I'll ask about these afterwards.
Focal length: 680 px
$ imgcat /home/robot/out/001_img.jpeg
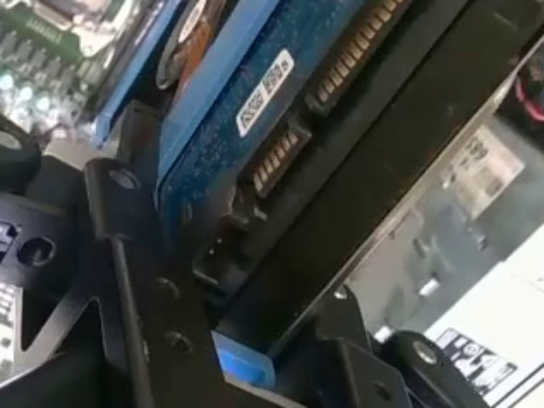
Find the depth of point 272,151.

10.4cm

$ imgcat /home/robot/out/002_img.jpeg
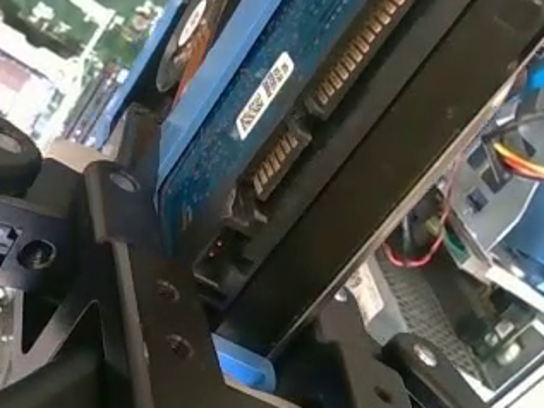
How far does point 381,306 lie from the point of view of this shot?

40.2cm

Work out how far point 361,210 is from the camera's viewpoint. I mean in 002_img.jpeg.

10.1cm

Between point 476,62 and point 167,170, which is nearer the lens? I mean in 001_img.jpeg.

point 476,62

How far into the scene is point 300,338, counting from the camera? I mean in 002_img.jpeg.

11.1cm

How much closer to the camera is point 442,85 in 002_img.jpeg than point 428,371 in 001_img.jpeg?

2.2cm

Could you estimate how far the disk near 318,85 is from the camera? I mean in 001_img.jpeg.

9.9cm

